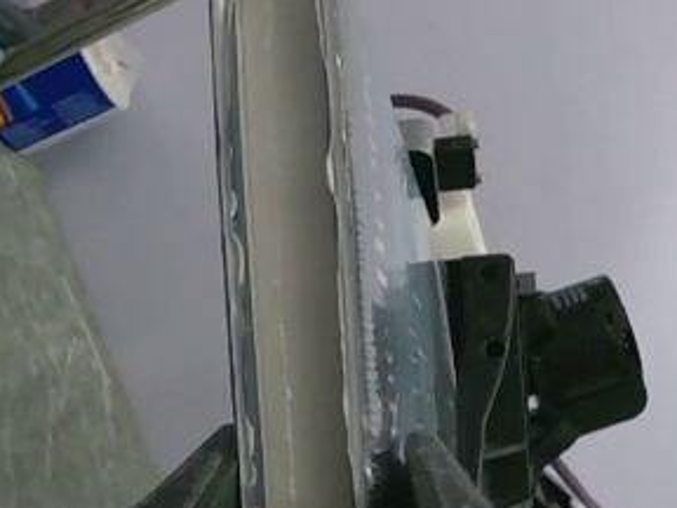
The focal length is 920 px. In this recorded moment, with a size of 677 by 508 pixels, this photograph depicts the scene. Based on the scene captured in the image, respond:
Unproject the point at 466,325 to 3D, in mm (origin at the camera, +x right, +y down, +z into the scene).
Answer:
(49, 28, 352)

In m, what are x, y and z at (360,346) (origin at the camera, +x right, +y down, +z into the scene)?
(0.003, 0.012, 0.121)

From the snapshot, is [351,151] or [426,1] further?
[426,1]

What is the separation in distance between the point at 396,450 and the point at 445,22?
784 mm

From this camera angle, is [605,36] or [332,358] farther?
[605,36]

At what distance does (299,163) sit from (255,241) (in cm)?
1.3

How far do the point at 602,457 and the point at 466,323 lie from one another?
0.522 m

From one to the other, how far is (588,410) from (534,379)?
3.4 cm

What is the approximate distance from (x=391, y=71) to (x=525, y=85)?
12.4cm

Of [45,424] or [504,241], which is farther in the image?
[504,241]

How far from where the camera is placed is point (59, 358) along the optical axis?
71.4cm

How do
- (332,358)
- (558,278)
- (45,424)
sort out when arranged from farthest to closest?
(558,278), (45,424), (332,358)

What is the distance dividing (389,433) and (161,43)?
82.6 cm

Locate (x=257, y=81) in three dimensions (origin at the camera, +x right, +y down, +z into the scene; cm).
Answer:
(-1.1, -2.4, 13.5)

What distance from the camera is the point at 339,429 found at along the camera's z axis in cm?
11.6

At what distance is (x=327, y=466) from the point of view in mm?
114

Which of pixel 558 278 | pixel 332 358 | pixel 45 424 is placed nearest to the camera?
pixel 332 358

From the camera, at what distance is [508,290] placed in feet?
1.186

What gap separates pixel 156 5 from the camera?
43.2 centimetres

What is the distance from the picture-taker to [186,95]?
89.1 cm

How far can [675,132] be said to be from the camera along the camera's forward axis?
2.744 feet

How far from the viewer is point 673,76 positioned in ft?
2.764

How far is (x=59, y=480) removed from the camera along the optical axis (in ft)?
2.058
